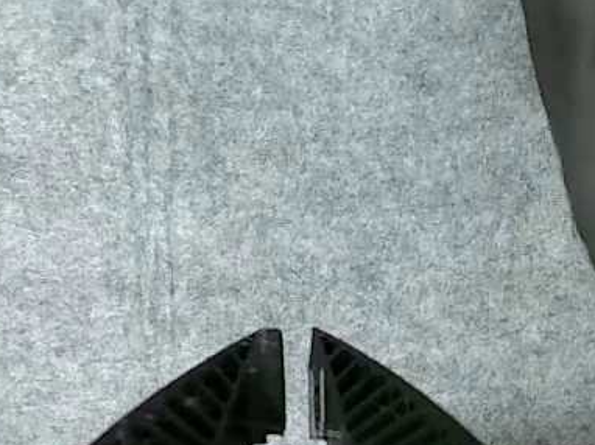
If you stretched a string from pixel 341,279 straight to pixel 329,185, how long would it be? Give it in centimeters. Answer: 3.4 centimeters.
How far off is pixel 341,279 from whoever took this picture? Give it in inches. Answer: 9.9 inches.
